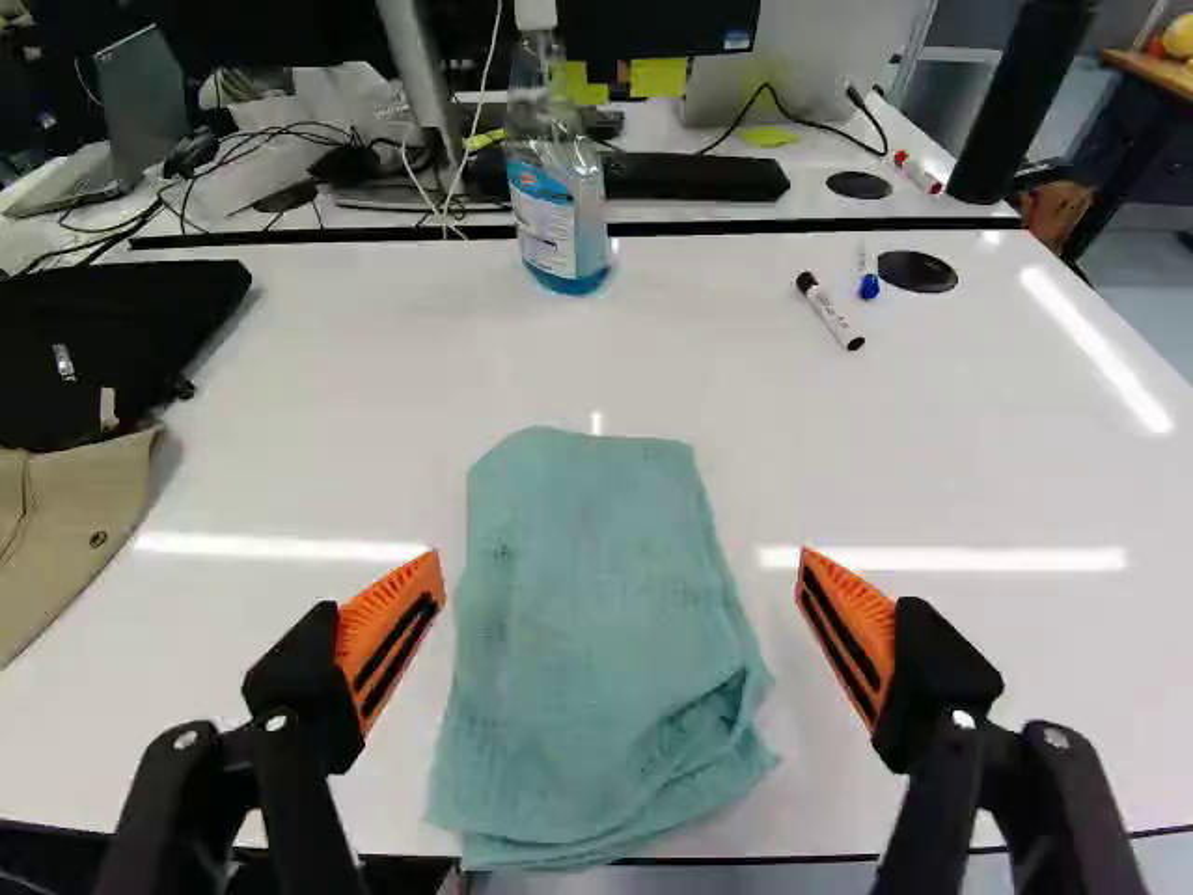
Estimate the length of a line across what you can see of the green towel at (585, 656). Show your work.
Physical size ≈ 17.2 cm
Edges: (456, 643), (773, 675)
Size in pixels = sqrt((773 - 456)^2 + (675 - 643)^2) = 319 px
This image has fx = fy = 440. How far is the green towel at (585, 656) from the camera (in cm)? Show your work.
Distance = focal length * physical size / size in pixels = 440 * 17.2 / 319 = 23.7 cm
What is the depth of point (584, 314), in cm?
46.3
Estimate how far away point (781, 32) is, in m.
0.658
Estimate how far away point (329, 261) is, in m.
0.531
